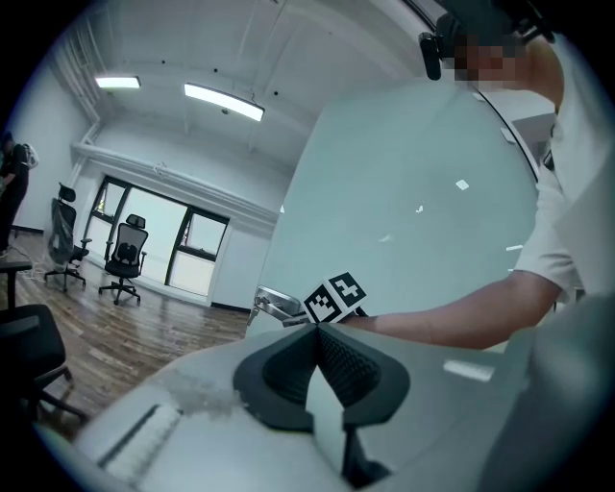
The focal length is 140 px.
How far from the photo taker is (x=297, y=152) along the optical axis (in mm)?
2446

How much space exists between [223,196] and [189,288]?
1.805 m

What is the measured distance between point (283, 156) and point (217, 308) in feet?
10.367

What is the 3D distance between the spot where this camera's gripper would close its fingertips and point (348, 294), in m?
0.117

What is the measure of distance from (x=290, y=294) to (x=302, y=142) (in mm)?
2655

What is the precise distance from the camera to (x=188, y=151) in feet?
6.159

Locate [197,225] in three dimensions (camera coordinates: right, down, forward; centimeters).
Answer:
(-210.3, -42.1, 229.2)

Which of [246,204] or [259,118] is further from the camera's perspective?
[246,204]

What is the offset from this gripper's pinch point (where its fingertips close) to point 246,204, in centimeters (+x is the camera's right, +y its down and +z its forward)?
(-106.2, -77.4, 211.4)

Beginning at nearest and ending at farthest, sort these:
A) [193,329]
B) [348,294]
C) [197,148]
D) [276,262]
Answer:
[348,294], [276,262], [193,329], [197,148]

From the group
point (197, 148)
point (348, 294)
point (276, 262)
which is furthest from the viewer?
point (197, 148)

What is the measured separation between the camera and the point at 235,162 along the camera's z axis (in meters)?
2.351

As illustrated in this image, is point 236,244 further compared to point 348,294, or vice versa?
point 236,244

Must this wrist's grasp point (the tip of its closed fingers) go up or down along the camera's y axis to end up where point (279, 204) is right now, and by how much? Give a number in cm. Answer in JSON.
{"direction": "up", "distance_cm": 93.5}

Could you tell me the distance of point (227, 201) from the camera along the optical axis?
224.7cm

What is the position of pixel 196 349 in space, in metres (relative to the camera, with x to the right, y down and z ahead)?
(-1.165, 1.039, 1.075)

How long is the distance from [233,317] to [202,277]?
96.6 cm

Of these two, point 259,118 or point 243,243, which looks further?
point 243,243

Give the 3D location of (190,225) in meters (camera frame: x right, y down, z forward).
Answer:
(-2.211, -0.418, 2.225)

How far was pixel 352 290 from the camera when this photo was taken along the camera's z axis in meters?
0.223

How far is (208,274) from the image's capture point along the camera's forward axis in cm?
238.1

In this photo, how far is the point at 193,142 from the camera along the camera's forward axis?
6.233ft

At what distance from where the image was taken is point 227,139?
87.50 inches

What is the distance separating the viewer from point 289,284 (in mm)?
461

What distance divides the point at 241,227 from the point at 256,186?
0.825 meters

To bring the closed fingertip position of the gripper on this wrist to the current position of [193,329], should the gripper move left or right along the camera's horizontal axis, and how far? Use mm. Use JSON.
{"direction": "left", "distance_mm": 1460}

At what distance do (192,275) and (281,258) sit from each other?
274.5 cm
